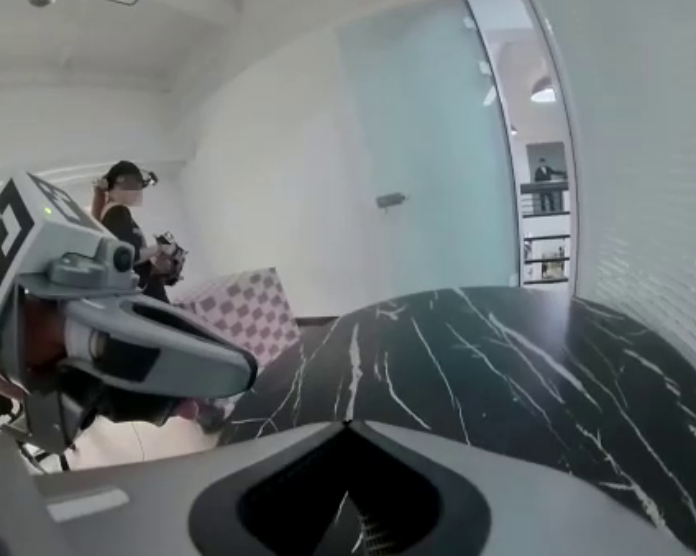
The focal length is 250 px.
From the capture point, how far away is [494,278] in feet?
5.394

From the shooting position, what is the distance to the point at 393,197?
67.56 inches

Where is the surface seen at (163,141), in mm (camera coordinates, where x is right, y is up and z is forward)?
(-2021, 1538, 2213)

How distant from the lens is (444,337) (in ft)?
1.578

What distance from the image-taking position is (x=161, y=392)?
102 mm

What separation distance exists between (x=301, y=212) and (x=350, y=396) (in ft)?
6.096

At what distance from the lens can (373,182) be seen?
68.61 inches

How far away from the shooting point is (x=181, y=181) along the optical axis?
2487mm

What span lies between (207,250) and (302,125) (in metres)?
1.717

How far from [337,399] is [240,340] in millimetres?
1169

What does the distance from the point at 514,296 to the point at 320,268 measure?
1.697 meters

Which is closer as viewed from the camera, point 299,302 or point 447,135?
point 447,135

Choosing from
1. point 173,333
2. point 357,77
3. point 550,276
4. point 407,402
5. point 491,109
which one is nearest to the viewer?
point 173,333

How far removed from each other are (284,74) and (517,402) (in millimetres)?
2464

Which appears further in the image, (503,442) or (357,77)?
(357,77)

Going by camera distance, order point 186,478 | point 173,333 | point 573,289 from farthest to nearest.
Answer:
point 573,289 → point 173,333 → point 186,478

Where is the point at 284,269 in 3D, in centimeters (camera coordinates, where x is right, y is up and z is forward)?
(-58.9, 8.1, 227.4)

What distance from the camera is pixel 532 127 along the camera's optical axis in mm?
1998

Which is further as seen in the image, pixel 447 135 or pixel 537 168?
pixel 537 168

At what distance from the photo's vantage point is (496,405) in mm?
280

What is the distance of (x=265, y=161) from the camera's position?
79.67 inches

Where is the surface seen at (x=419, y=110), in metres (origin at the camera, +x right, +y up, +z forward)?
(0.471, 1.138, 1.484)

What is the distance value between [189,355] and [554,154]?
10.269ft
